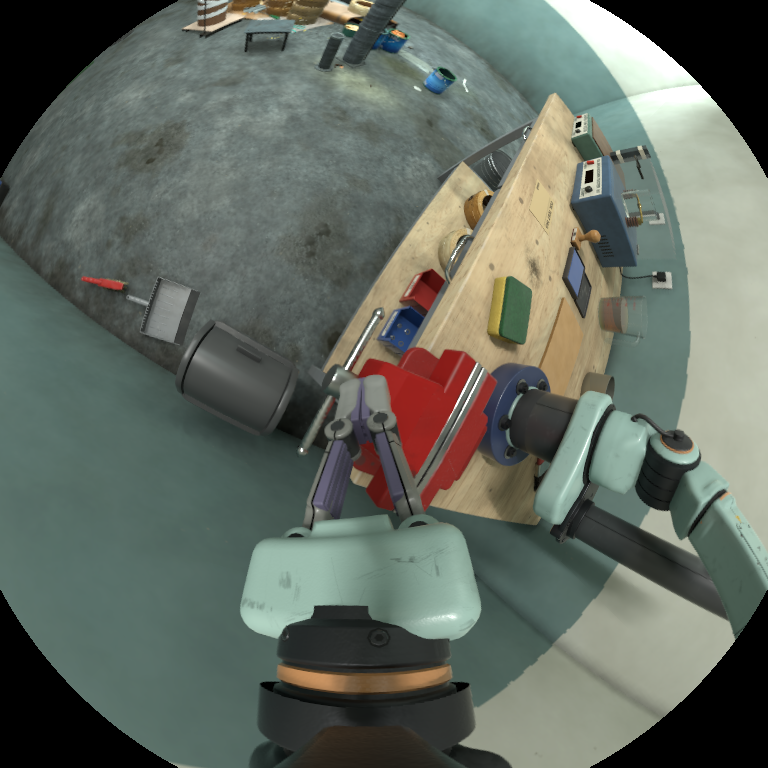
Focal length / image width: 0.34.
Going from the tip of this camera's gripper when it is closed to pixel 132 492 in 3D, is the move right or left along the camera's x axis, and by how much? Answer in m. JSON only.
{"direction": "left", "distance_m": 0.431}

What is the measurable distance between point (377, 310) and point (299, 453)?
0.154 meters

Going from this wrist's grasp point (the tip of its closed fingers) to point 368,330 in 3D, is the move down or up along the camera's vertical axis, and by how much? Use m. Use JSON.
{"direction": "up", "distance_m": 0.061}

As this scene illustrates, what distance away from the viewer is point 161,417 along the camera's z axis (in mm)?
557

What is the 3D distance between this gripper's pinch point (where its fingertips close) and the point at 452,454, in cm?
11.9

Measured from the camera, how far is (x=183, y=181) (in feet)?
2.284

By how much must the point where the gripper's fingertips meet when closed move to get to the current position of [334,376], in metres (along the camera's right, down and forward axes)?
(-0.034, -0.017, 0.097)

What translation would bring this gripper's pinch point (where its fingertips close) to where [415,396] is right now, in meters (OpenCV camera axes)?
(0.034, -0.001, 0.072)

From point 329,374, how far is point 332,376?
1.2 cm

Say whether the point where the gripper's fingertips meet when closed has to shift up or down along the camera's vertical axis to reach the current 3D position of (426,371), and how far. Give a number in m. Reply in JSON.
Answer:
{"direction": "up", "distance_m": 0.026}

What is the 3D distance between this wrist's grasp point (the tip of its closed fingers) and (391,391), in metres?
0.090

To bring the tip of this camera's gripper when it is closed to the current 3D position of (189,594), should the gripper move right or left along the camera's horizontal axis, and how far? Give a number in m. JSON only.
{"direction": "left", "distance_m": 0.254}

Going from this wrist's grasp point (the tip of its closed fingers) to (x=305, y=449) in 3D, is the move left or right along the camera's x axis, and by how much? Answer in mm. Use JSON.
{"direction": "left", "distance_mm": 65}

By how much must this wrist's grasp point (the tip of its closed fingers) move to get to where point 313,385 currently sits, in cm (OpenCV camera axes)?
(-31.4, -0.4, 104.6)

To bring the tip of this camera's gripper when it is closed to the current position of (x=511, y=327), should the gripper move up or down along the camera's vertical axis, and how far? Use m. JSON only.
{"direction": "up", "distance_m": 0.094}

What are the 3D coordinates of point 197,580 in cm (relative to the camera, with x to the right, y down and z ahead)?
(-26.9, 28.4, 23.4)

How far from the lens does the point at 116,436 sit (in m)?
0.350

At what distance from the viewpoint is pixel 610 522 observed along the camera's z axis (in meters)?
0.209

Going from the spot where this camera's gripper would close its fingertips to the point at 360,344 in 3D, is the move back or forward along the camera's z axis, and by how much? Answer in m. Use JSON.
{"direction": "forward", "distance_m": 0.110}
